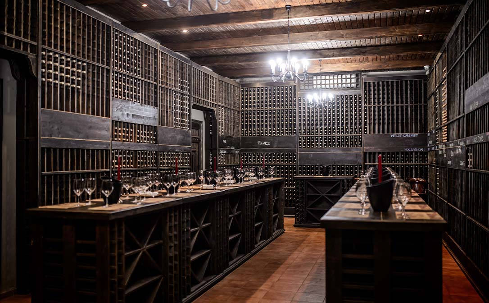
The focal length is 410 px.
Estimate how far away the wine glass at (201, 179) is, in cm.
541.8
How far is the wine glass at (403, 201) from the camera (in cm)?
311.3
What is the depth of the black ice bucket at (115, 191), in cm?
352.7
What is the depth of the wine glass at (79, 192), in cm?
343.8
